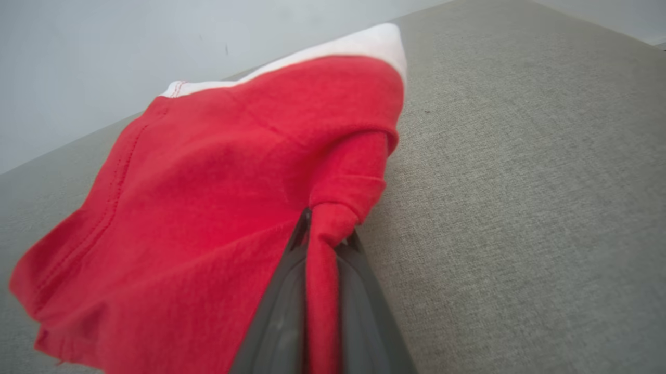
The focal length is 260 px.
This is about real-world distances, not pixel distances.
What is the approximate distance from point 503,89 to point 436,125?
2.26 inches

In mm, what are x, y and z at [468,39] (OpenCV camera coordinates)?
(122, -154, 229)

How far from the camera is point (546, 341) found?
3.67 inches

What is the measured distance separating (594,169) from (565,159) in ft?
0.04

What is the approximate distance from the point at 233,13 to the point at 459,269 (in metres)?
0.53

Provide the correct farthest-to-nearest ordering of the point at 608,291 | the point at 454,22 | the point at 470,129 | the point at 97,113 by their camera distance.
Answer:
the point at 97,113 > the point at 454,22 > the point at 470,129 > the point at 608,291

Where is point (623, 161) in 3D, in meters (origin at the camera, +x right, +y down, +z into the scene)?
(0.146, -0.024, 0.123)

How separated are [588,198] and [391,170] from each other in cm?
9.6

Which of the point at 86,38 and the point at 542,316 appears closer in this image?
the point at 542,316

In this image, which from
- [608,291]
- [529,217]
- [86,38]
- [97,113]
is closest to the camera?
[608,291]

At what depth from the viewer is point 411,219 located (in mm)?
137

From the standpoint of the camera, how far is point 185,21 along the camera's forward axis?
42.5cm

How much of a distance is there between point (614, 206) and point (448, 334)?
97mm

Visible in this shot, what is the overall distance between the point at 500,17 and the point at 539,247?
0.825 ft

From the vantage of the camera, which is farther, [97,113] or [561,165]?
[97,113]

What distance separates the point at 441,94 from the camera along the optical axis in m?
0.19

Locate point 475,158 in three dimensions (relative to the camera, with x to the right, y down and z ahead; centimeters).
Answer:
(8.2, -2.9, 14.8)

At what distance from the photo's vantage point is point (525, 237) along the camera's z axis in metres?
0.12

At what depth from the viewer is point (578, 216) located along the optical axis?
0.375 ft

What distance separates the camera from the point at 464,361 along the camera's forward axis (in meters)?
0.10

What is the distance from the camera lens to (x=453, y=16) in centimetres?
26.9

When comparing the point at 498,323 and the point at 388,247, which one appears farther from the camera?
the point at 388,247

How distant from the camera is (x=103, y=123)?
1.757 ft
